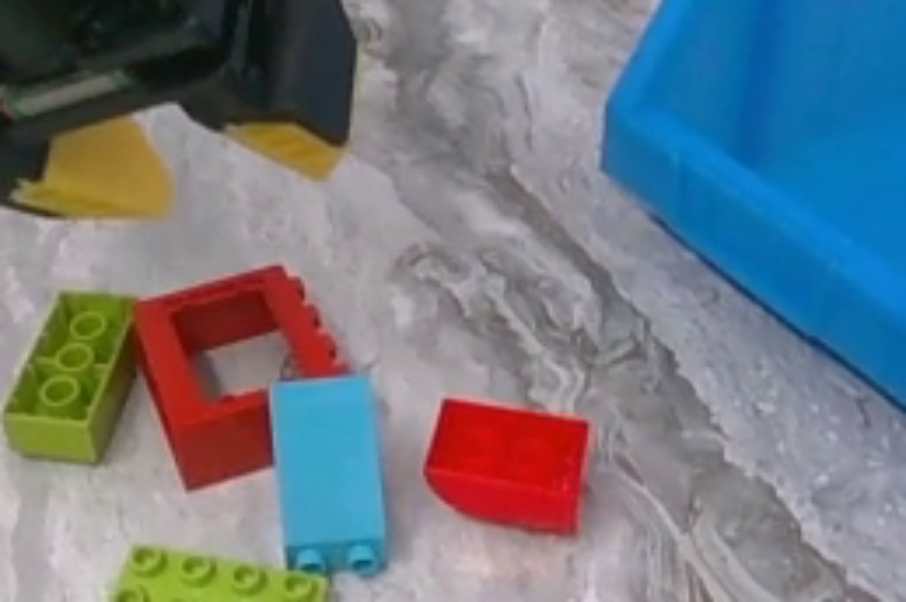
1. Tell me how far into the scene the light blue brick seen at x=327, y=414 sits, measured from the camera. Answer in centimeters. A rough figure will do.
42 cm
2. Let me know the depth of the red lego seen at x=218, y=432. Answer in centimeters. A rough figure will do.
45 cm
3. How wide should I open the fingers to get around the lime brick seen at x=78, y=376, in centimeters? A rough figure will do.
4 cm
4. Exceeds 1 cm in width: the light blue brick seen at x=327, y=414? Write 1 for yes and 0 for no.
1
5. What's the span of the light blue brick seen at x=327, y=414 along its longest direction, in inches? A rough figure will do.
2 in
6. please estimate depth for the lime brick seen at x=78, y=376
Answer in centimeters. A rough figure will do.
48 cm
